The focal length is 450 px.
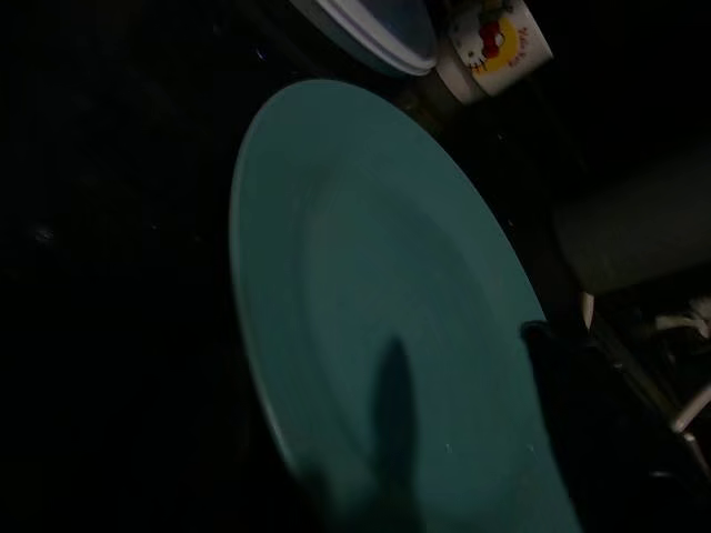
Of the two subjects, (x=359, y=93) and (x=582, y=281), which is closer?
(x=359, y=93)

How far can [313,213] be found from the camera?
0.161 metres

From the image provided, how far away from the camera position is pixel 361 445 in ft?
0.407

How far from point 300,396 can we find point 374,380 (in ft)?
0.155

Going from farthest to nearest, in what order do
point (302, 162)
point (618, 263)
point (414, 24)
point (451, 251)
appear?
1. point (618, 263)
2. point (414, 24)
3. point (451, 251)
4. point (302, 162)

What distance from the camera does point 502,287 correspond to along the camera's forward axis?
0.240 metres

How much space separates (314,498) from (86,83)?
122 mm

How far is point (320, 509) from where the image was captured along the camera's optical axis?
90 millimetres

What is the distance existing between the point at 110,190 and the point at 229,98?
67 mm

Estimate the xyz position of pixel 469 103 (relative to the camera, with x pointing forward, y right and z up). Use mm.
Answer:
(399, 97, 141)

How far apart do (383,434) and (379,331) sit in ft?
0.119

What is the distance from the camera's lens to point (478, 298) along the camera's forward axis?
227 mm

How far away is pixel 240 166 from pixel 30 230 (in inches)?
1.98

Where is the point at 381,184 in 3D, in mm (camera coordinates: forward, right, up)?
(207, 10, 36)

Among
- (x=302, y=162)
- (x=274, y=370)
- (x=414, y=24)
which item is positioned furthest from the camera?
(x=414, y=24)

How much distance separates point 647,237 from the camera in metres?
0.426

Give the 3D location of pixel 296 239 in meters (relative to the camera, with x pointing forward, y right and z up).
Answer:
(0.143, -0.020, 0.008)

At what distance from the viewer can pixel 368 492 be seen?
10.8 centimetres

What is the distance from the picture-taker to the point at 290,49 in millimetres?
219

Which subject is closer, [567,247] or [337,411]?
[337,411]

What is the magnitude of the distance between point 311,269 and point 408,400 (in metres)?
0.055

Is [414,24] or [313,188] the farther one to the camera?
[414,24]

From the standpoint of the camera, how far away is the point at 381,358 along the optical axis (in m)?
0.153
